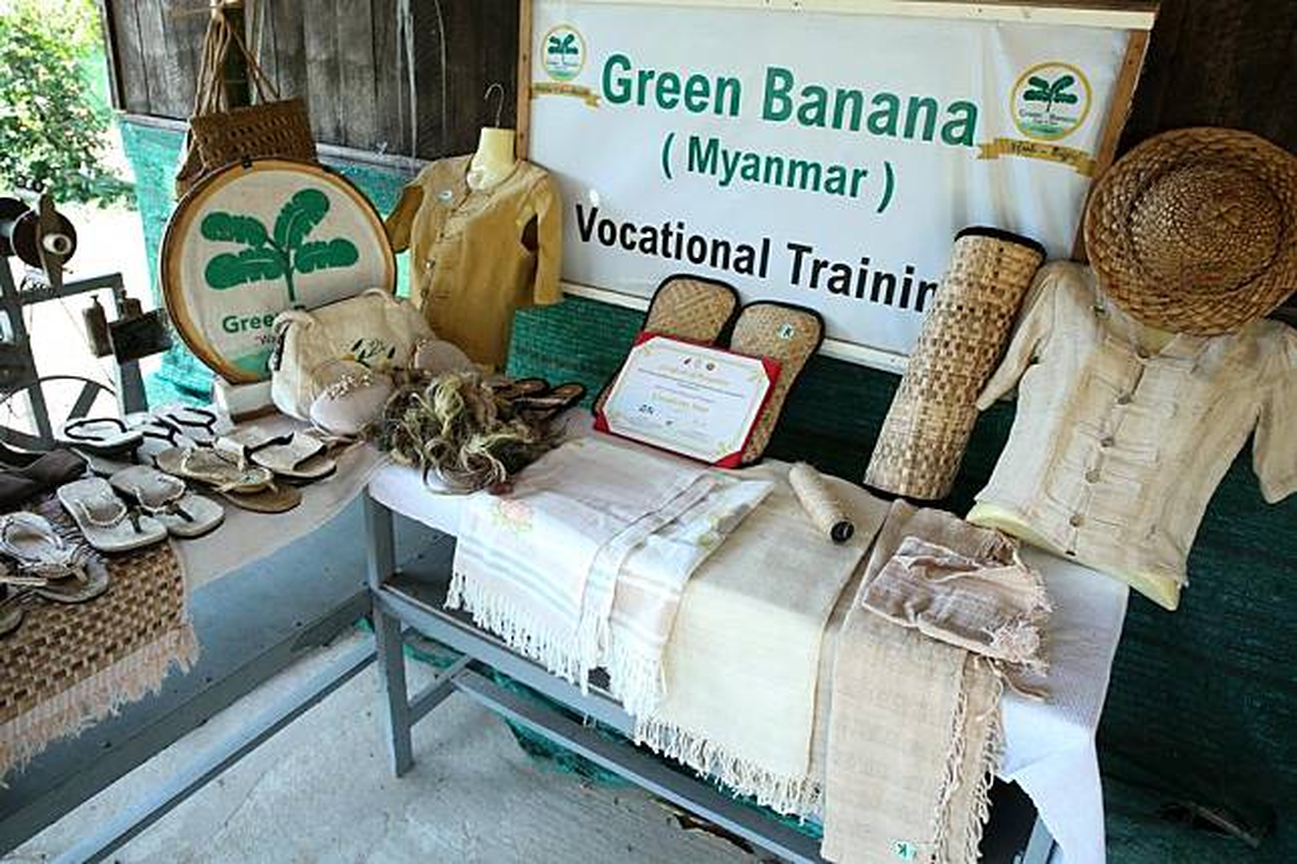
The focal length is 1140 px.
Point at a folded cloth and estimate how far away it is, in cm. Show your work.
Location: (756, 649)
Opposite edges: (719, 778), (784, 468)
Apparent size = sqrt((784 - 719)**2 + (778 - 468)**2) = 317 px
Physical size ~ 52.5 cm
Depth = focal length * physical size / apparent size = 1140 * 52.5 / 317 = 188.8 cm
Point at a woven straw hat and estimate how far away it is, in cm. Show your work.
Location: (1197, 230)
Opposite edges: (1094, 268), (1295, 194)
Apparent size = sqrt((1295 - 1094)**2 + (268 - 194)**2) = 214 px
Physical size ~ 34.4 cm
Depth = focal length * physical size / apparent size = 1140 * 34.4 / 214 = 183.3 cm
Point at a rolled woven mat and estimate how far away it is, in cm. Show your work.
Location: (953, 363)
Opposite edges: (899, 494), (1007, 232)
Apparent size = sqrt((1007 - 899)**2 + (494 - 232)**2) = 283 px
Physical size ~ 52.6 cm
Depth = focal length * physical size / apparent size = 1140 * 52.6 / 283 = 211.9 cm
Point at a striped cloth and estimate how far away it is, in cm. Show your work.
Location: (587, 554)
Opposite edges: (474, 619), (764, 486)
Apparent size = sqrt((764 - 474)**2 + (619 - 486)**2) = 319 px
Physical size ~ 57.6 cm
Depth = focal length * physical size / apparent size = 1140 * 57.6 / 319 = 205.8 cm
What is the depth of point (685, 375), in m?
2.43
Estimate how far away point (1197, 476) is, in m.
1.94
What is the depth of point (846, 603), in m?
1.86
